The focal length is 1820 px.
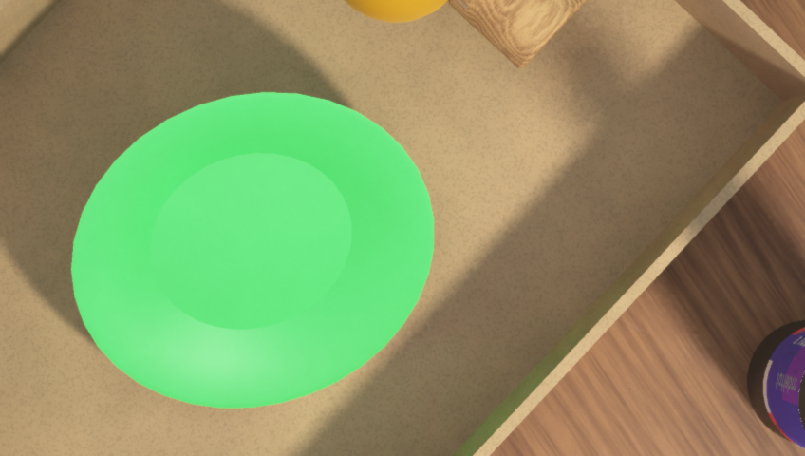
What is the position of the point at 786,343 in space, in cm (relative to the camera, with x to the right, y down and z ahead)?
(17.6, 5.3, 83.4)

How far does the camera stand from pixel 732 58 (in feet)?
2.896

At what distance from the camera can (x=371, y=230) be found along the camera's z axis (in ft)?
2.797

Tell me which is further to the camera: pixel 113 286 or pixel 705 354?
pixel 705 354

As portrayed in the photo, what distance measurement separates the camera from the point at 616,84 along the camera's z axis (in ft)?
2.896

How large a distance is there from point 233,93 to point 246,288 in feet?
0.320

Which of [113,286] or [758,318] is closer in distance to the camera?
[113,286]

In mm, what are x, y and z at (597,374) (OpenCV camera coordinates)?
(95, 71, 884)

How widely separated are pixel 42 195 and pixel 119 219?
0.086 m

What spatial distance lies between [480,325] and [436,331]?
22mm

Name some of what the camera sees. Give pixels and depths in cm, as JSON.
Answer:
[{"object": "plate", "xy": [252, 250], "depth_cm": 84.7}]

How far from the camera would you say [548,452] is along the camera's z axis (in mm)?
883

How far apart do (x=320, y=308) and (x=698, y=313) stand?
184 millimetres

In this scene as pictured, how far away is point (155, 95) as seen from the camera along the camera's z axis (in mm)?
883

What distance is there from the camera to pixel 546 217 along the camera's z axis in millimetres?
882

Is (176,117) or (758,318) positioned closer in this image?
(176,117)

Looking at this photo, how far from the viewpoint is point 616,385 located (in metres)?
0.884

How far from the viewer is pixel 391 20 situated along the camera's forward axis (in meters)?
0.827
